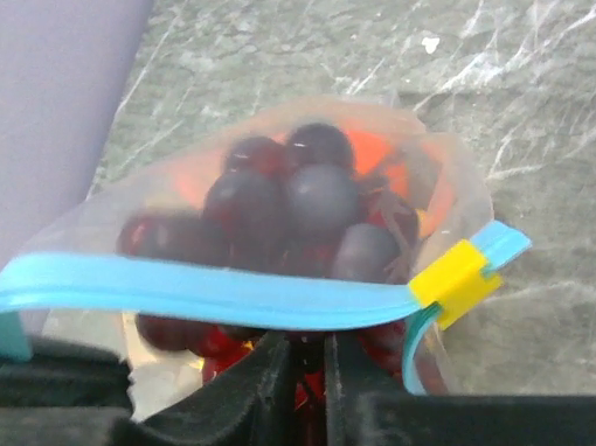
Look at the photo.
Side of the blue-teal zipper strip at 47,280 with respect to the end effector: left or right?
I'm going with left.
